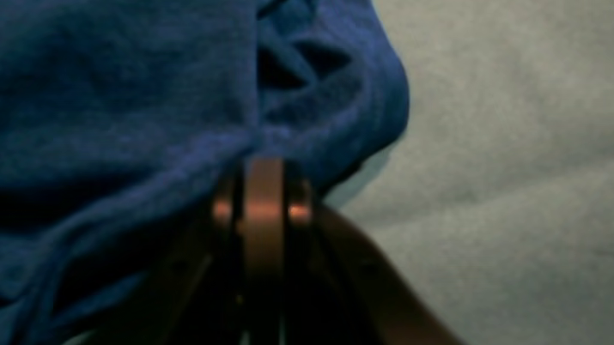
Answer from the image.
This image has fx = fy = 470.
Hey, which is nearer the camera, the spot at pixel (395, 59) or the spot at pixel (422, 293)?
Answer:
the spot at pixel (422, 293)
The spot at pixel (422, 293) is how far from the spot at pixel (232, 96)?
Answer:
roughly 83 mm
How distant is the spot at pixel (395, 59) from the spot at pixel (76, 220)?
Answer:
roughly 121 mm
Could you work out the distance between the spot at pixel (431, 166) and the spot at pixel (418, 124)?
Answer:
roughly 17 mm
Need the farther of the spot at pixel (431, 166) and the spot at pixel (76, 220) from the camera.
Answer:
the spot at pixel (431, 166)
